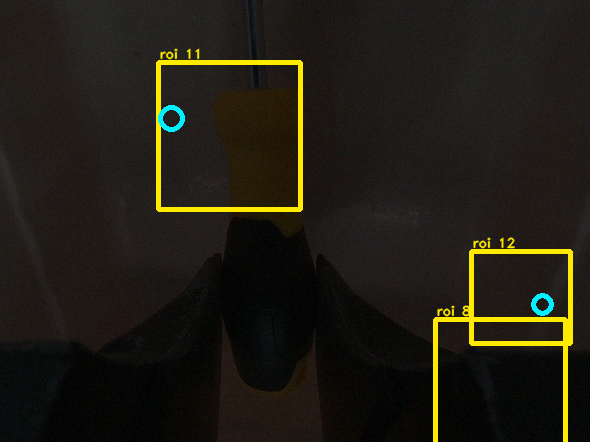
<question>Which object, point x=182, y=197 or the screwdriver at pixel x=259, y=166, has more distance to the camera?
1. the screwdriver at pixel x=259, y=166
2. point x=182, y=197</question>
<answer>2</answer>
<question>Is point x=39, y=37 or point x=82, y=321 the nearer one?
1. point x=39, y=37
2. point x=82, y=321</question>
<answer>1</answer>
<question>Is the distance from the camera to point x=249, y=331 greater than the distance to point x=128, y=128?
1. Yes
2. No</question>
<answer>2</answer>
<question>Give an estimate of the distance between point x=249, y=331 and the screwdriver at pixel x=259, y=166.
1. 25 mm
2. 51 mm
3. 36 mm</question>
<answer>2</answer>
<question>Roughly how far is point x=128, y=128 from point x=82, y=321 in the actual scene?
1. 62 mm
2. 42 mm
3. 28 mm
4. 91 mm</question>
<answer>4</answer>
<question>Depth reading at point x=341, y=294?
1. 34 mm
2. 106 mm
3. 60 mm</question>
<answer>2</answer>
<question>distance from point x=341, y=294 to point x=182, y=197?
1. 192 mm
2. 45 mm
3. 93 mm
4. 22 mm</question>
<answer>3</answer>
